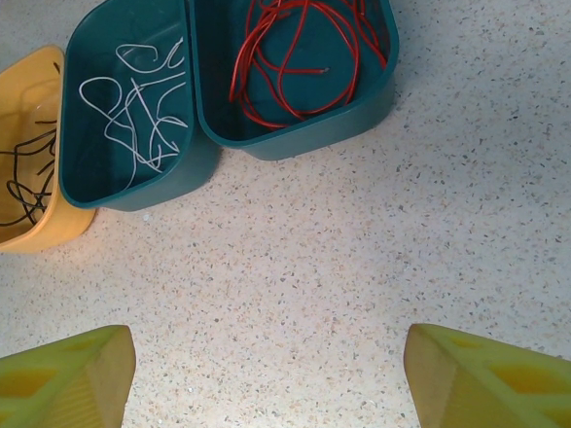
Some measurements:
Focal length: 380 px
Input: How far off are the gripper fingertips from the teal bin at column 146, row 17?
Output: 44.9 cm
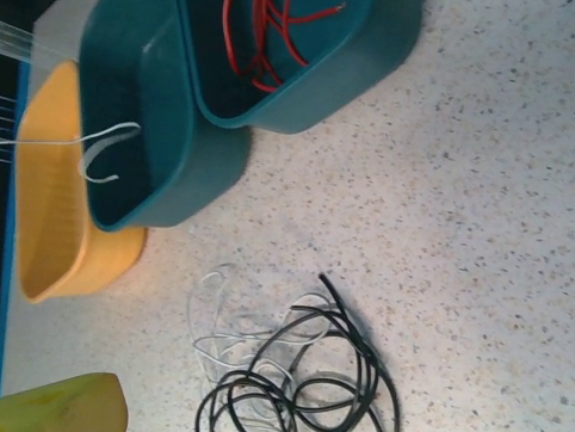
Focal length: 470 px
Input: How far off are the gripper fingertips from the teal bin at column 353, row 48?
Output: 21.1 cm
